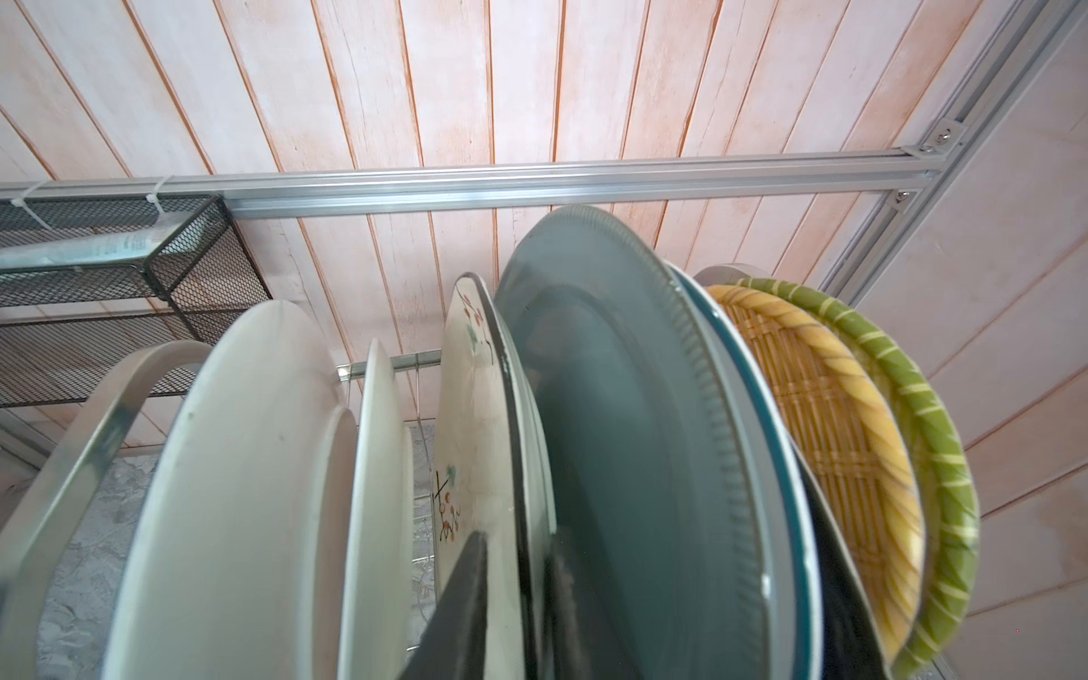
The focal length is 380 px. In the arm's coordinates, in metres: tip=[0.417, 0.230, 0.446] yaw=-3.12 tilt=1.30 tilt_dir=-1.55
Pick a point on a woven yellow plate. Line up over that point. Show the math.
Woven yellow plate: pixel (825, 412)
Going straight down, the gripper lands at: (524, 552)
Offset right in the picture ≈ 0.115 m
Offset up in the picture ≈ 0.053 m
Picture right, in the arm's axes = (cos(yaw), sin(yaw)) = (cos(-3.12), sin(-3.12)) = (-1.000, -0.022)
Picture up, in the arm's axes = (-sin(yaw), cos(yaw)) = (0.022, -1.000)
Move = offset right * picture right + offset up * picture up = 0.115 * (-1.000, -0.022) + 0.053 * (0.022, -1.000) = (-0.114, -0.056) m
Target = tip + move = (0.417, 0.230) + (-0.114, -0.056) = (0.303, 0.174) m
Length of the move = sqrt((-0.114)^2 + (-0.056)^2) = 0.127 m
Lined up before moving (within 0.02 m)? 0.127 >= 0.02, so no
